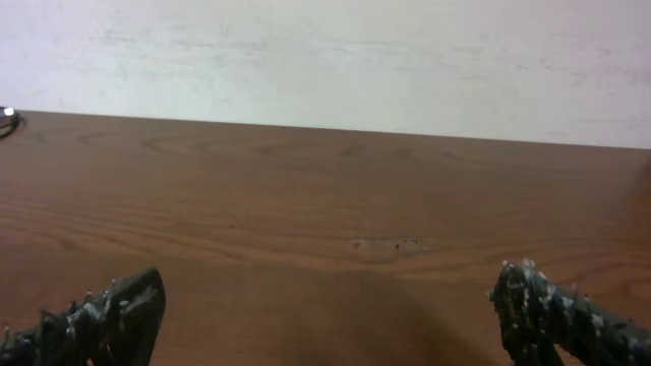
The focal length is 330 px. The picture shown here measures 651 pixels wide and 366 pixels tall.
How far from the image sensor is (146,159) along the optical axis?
496 millimetres

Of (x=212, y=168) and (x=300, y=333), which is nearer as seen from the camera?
(x=300, y=333)

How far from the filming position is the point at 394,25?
52.1cm

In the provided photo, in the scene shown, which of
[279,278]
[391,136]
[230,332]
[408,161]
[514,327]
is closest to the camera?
[514,327]

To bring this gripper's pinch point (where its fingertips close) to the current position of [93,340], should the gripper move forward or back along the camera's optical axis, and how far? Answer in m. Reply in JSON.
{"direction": "back", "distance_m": 0.029}

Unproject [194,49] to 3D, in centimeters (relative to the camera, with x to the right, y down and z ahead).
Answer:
(-21.8, -22.6, 56.1)

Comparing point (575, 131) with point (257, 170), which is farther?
point (575, 131)

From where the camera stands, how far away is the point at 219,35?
0.547 meters

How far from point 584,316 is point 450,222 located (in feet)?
1.115

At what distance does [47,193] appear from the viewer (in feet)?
1.358

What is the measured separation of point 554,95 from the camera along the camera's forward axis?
556 mm

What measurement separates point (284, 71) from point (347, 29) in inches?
4.95

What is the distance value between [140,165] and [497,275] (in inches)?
18.93

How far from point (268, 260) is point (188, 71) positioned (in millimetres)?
413

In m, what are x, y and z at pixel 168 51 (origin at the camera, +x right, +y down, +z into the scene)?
(-0.266, -0.225, 0.567)

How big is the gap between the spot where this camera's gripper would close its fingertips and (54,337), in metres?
0.060

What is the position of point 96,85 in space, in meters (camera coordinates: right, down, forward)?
(-0.421, -0.178, 0.608)

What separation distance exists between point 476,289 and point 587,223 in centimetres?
20.8

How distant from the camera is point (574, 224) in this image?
1.304 ft

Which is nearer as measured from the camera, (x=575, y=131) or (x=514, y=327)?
(x=514, y=327)

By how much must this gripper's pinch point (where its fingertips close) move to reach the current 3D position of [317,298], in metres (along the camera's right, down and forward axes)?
(-0.004, 0.070, 0.200)

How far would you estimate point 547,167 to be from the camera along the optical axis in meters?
0.517

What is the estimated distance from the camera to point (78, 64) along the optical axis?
0.590 m

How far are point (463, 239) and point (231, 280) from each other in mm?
251

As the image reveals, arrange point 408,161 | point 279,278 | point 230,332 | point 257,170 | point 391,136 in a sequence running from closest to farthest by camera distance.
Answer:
point 230,332 < point 279,278 < point 257,170 < point 408,161 < point 391,136

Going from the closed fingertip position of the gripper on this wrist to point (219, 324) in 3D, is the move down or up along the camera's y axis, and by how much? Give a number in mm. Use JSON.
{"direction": "down", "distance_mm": 83}

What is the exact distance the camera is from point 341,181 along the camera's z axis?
1.514 feet
